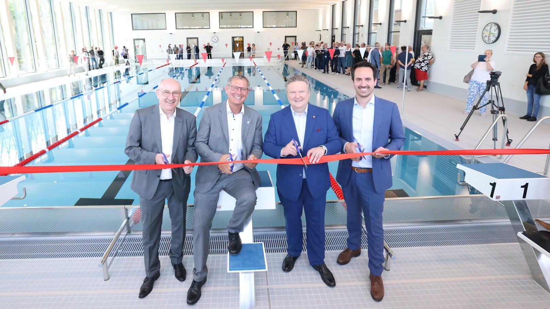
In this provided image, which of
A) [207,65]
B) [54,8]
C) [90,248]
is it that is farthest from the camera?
[207,65]

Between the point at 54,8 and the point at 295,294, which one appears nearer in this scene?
the point at 295,294

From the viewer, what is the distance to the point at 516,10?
895 cm

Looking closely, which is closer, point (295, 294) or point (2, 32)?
point (295, 294)

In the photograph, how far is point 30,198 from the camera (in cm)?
484

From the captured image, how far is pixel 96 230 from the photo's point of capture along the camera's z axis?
10.9 feet

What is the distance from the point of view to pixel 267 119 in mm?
8812

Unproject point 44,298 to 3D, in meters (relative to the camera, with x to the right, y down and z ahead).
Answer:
(-1.54, 0.97, 2.51)

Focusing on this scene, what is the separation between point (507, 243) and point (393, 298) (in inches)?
54.4

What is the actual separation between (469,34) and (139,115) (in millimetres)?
10978

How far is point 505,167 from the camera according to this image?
283 cm

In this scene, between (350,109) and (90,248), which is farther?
(90,248)

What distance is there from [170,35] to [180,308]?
3467 cm

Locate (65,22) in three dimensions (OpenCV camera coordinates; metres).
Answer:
(-13.10, -8.26, 23.45)

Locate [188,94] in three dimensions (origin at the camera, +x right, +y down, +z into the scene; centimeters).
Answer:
(-303, -211, 1316)

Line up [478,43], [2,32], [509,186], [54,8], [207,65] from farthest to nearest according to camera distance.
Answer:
[207,65], [54,8], [2,32], [478,43], [509,186]

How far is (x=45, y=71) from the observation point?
19141 millimetres

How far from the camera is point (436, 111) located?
9297 millimetres

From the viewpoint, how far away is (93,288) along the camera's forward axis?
2607 mm

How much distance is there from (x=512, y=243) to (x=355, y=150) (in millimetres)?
1803

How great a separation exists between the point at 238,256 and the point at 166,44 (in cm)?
3470

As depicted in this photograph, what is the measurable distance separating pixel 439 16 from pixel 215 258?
12060mm

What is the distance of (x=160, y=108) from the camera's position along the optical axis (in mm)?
2611
